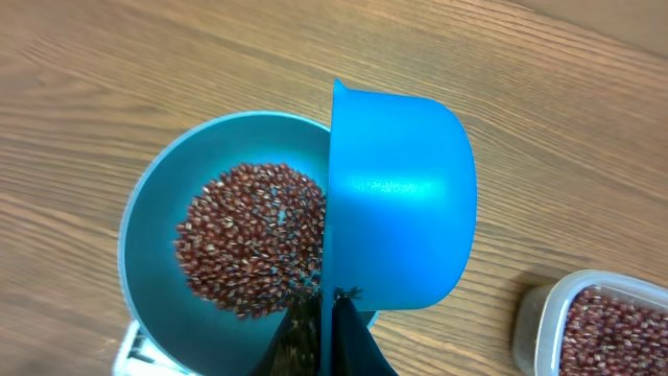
From where this photo was taken, how far away is the spot at (387, 240)? (in inches) Leave out the unit.
3.8
In this picture, how far from the camera is the spot at (451, 348)? (in inches) Leave out the unit.
11.9
farther from camera: the spot at (146, 94) or the spot at (245, 116)?
spot at (146, 94)
Guess how far the spot at (583, 224) is from the lens. (in inches) Leave out the unit.
13.2
How far off is the spot at (533, 78) from whoever took this picture? (in inches) Leave out the unit.
14.2
Give the depth of the spot at (247, 36) relative to the camera. (in inches) Leave out the unit.
13.4
